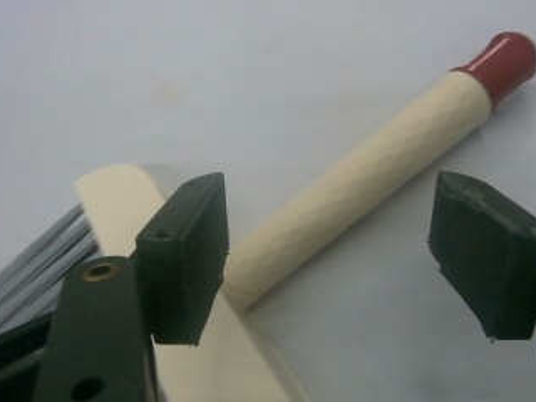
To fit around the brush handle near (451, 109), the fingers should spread 2.1 centimetres.
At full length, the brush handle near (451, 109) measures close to 14.5 centimetres.
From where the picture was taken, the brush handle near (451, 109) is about 13.4 centimetres away.
